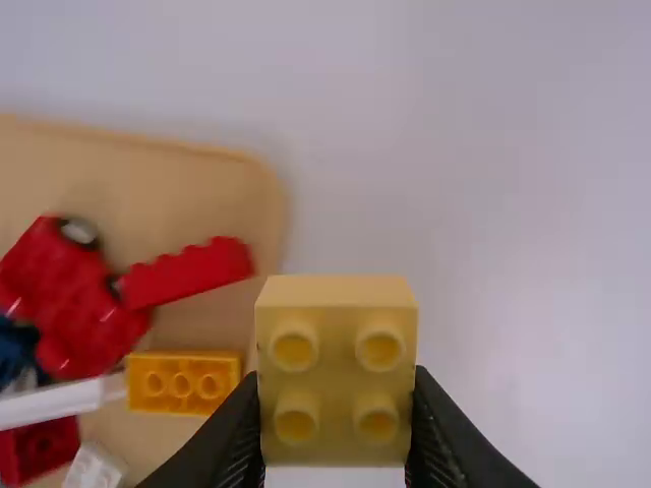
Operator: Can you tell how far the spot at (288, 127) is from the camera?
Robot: 9.0 inches.
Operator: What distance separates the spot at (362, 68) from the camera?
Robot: 8.8 inches.
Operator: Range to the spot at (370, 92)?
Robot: 8.7 inches.
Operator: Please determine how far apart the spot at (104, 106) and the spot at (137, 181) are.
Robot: 2.3 inches.
